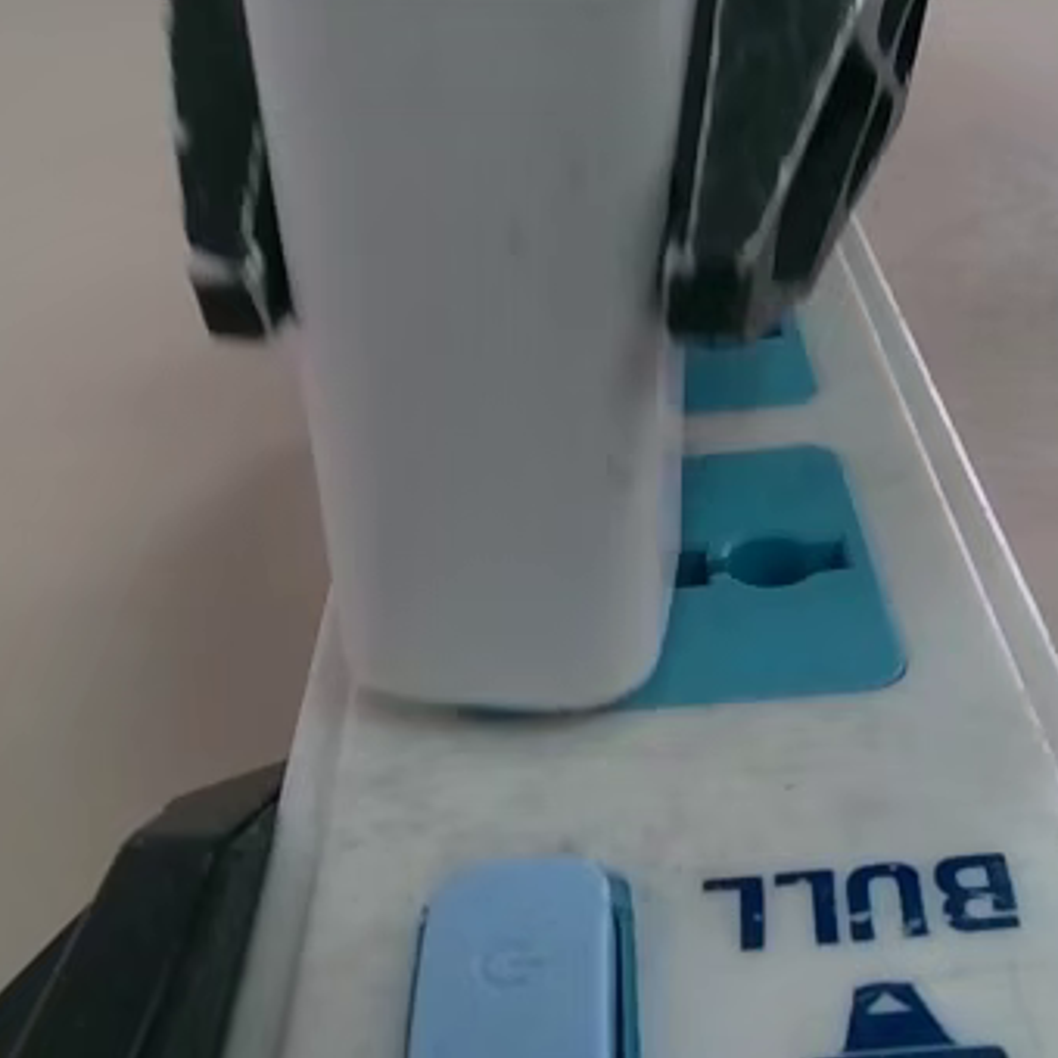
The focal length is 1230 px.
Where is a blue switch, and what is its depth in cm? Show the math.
Location: (518, 1012)
Edge pixels: (412, 1011), (620, 1011)
Size in pixels = 620 - 412 = 208 px
Physical size ≈ 1.1 cm
Distance from the camera = focal length × physical size / size in pixels = 1230 × 1.1 / 208 = 6.5 cm
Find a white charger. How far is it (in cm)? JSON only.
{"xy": [471, 303], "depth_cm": 6.8}
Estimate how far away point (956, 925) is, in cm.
7.1
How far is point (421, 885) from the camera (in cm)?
7.6
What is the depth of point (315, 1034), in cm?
7.0
